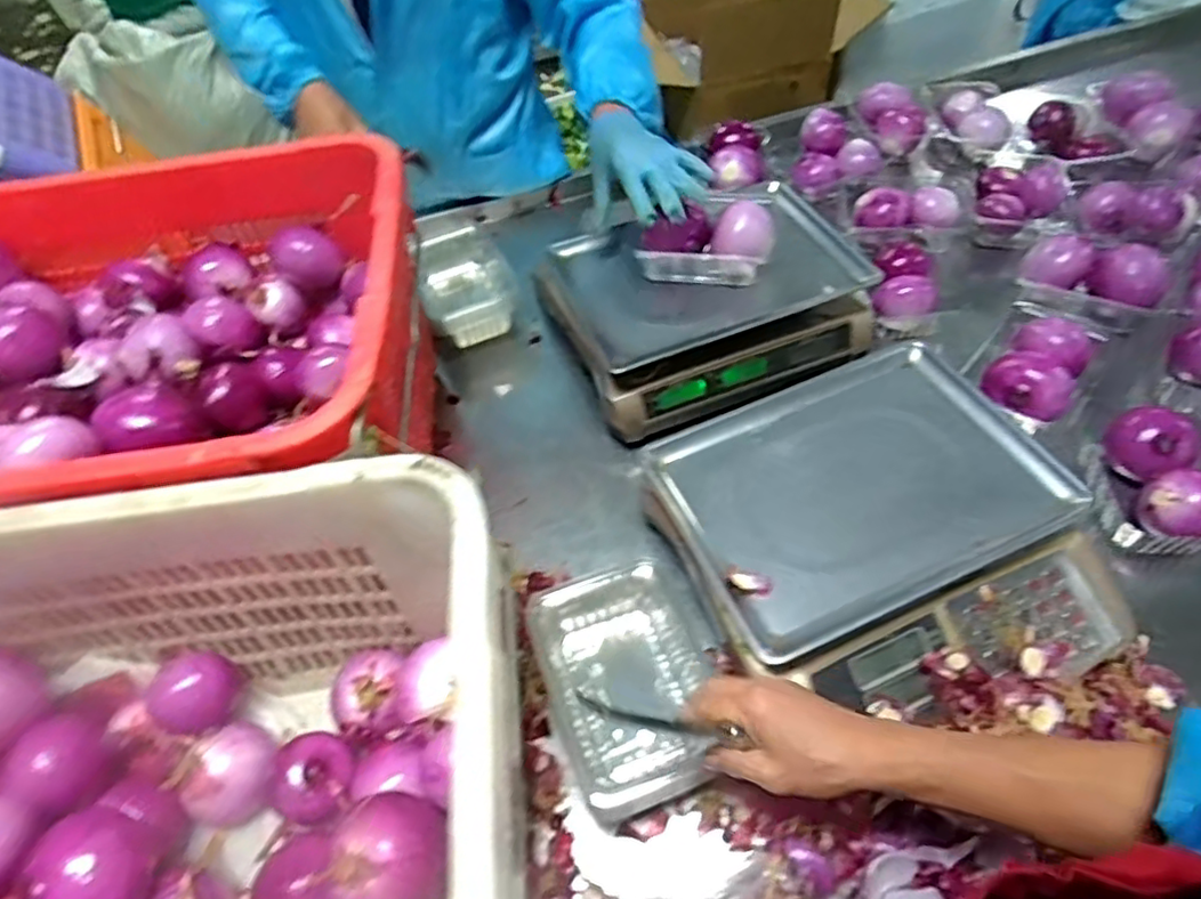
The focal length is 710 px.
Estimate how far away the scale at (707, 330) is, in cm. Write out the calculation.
Edge pixels: (582, 365), (861, 252)
Real span ≈ 38.7 cm
Span in pixels = √((861 - 582)² + (365 - 252)²) = 301 px
Distance = focal length · real span / span in pixels = 710 · 38.7 / 301 = 91.3 cm
